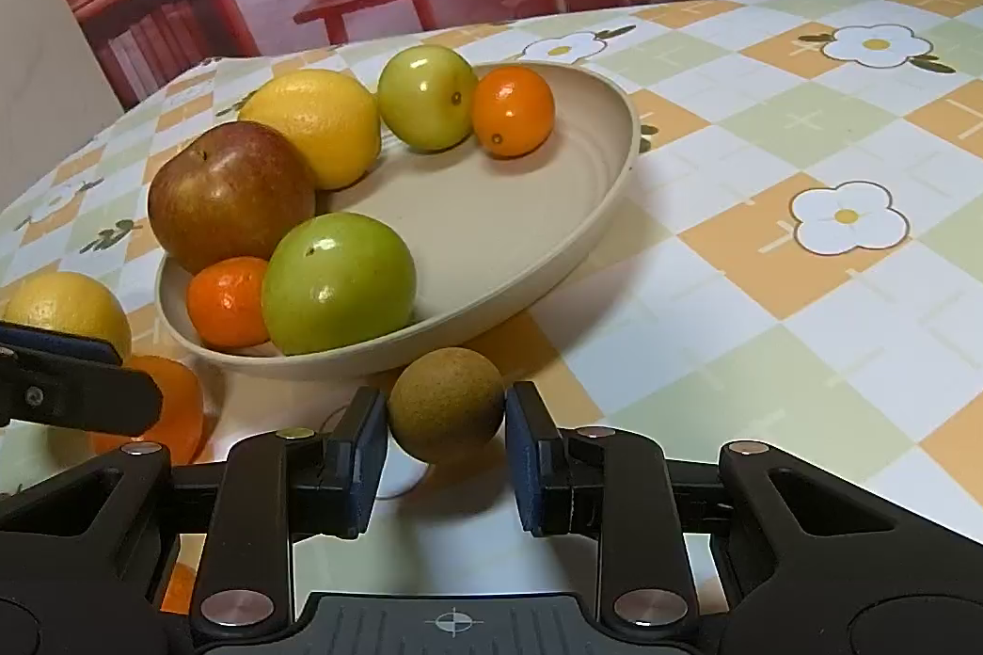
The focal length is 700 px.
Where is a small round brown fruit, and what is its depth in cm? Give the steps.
Pixel: (448, 399)
Edges: (421, 461), (471, 350)
Span in pixels = √((471 - 421)² + (461 - 350)²) = 122 px
Actual span ≈ 2.7 cm
Depth = focal length × actual span / span in pixels = 700 × 2.7 / 122 = 15.5 cm
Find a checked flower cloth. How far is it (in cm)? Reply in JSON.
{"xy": [902, 258], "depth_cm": 17.6}
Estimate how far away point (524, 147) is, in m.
0.284
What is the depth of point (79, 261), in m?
0.384
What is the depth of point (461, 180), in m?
0.297
